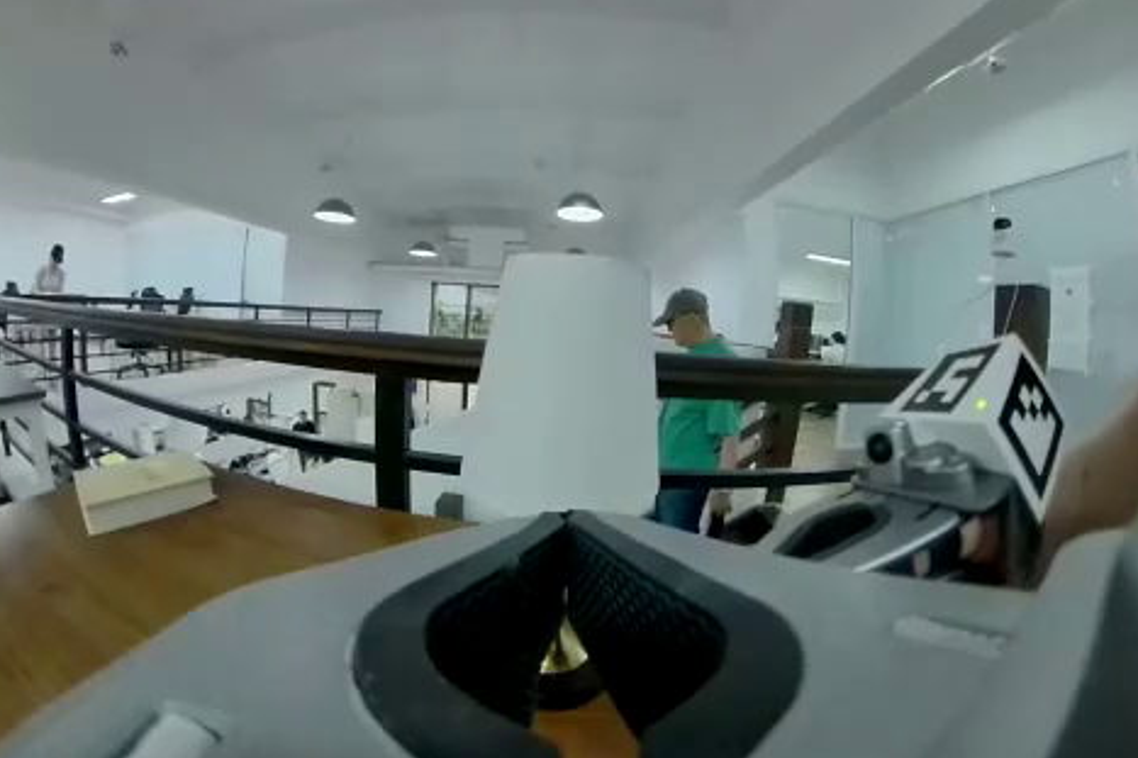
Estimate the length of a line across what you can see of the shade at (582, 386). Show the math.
Real size: about 12.6 cm
Opposite edges: (481, 386), (654, 386)
Size in pixels = 654 - 481 = 173 px
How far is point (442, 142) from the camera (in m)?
4.50
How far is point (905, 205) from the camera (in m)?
2.79
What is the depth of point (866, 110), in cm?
131.2
